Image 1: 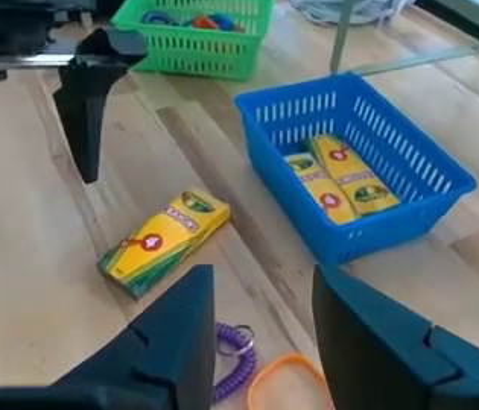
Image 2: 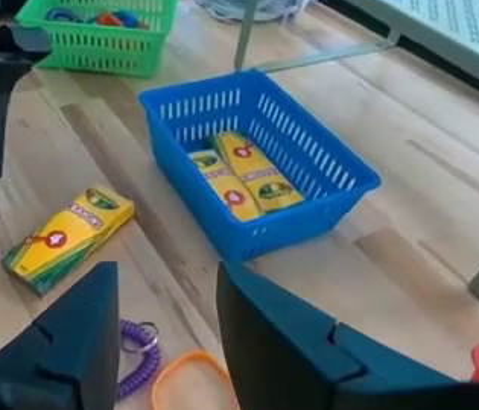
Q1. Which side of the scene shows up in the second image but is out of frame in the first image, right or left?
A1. right

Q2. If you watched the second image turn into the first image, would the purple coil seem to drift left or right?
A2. right

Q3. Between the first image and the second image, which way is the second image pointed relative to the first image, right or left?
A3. right

